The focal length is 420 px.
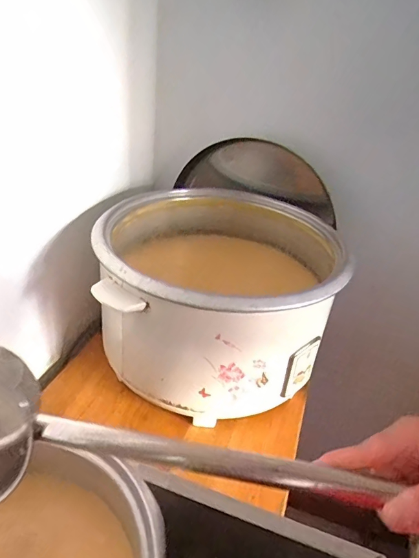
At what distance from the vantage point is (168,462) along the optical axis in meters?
0.319

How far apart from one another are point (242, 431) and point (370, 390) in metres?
0.532

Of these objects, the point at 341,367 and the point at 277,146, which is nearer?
the point at 277,146

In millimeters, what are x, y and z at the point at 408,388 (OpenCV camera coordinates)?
(507, 278, 1067)

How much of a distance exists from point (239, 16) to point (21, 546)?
29.11 inches

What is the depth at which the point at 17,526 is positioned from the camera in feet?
1.534

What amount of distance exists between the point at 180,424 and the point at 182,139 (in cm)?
62.5

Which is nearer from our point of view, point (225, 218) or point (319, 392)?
point (225, 218)

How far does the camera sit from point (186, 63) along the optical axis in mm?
819

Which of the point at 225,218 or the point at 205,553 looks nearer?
the point at 205,553

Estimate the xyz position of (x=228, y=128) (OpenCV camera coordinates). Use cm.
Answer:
(4.0, -31.3, 87.4)

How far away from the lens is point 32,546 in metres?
0.454

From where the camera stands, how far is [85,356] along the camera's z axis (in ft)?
2.484

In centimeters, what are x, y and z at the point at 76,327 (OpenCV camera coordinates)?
(-24.7, 9.0, 78.1)

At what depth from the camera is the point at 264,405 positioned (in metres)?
0.684

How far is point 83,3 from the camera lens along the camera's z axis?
2.359ft

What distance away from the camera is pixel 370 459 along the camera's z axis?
0.999 ft

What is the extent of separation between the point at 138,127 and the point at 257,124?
28.4cm

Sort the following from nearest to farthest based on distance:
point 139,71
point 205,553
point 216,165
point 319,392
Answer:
point 205,553 < point 139,71 < point 216,165 < point 319,392

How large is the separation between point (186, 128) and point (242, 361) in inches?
22.57

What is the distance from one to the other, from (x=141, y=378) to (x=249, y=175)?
55.2 centimetres

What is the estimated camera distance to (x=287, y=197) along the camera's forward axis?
38.66 inches

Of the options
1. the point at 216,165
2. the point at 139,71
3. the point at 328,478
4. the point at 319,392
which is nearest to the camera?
the point at 328,478
